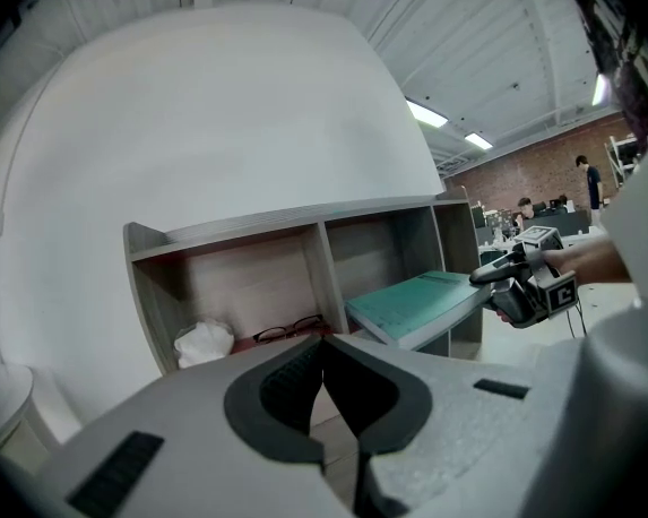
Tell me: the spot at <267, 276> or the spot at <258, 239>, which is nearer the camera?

spot at <258, 239>

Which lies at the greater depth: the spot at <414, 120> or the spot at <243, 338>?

spot at <414, 120>

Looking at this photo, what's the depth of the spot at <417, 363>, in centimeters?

6.7

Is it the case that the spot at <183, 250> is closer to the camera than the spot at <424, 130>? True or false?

true

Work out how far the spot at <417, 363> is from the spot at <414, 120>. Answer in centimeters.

93.3

